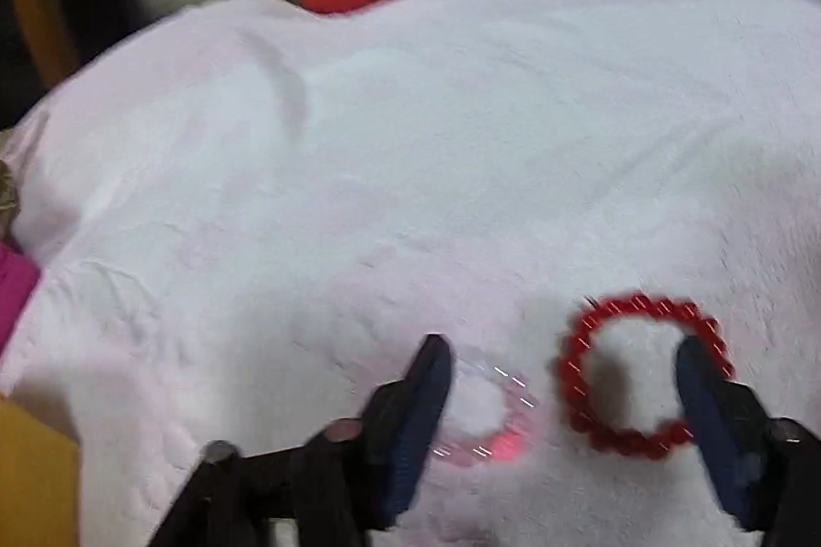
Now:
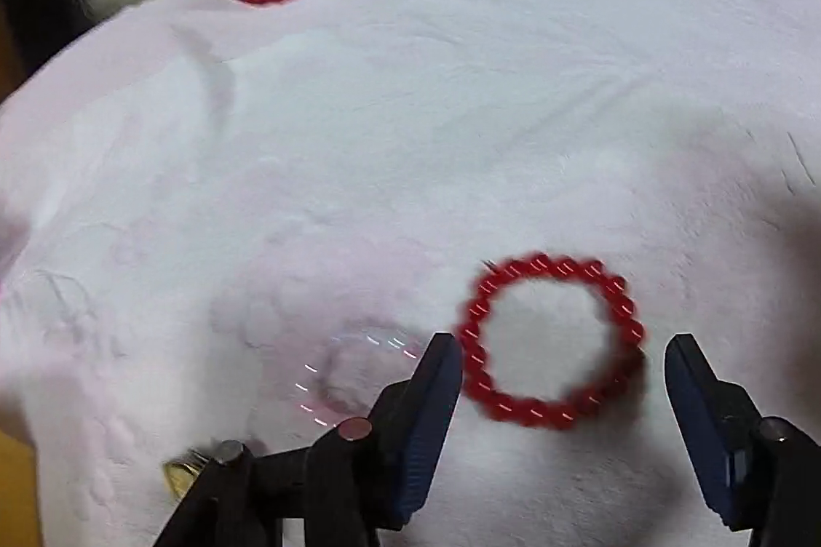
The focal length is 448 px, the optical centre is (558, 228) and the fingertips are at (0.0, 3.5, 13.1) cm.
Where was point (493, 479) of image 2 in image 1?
[592, 505]
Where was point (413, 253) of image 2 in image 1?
[512, 284]
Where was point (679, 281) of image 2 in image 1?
[762, 323]
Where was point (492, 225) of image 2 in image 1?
[591, 261]
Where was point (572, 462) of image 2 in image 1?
[667, 491]
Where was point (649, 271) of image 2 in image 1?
[737, 313]
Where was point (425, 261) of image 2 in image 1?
[525, 293]
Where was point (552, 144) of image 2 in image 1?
[645, 183]
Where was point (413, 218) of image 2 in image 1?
[511, 249]
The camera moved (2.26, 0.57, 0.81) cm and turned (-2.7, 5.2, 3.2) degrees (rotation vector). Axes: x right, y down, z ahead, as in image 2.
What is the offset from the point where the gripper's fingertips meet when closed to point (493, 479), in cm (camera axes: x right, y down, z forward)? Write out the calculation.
Match in image 1: (592, 505)
Lens distortion: too large to triangulate
Depth ≈ 11.7 cm
Right of the camera ≈ -1.9 cm
Down from the camera ≈ 7.5 cm
From the fingertips = (right, down, depth) - fingertips = (-1.9, 7.5, 11.7) - (0.0, 3.5, 13.1) = (-1.9, 4.0, -1.4) cm
Is that point where the fingertips would close? no
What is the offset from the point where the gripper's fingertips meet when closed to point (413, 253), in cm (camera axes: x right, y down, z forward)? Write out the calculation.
Match in image 1: (512, 284)
Lens distortion: too large to triangulate
Depth ≈ 16.2 cm
Right of the camera ≈ -5.5 cm
Down from the camera ≈ 0.9 cm
From the fingertips = (right, down, depth) - fingertips = (-5.5, 0.9, 16.2) - (0.0, 3.5, 13.1) = (-5.5, -2.6, 3.1) cm
Is that point where the fingertips would close? no
